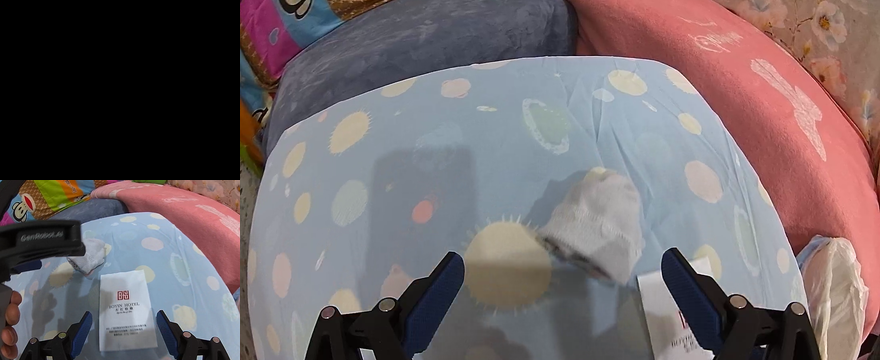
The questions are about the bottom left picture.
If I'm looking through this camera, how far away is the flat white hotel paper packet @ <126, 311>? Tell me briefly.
Estimated at 14.0cm.
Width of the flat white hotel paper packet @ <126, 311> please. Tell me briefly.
I'd estimate 6.9cm.
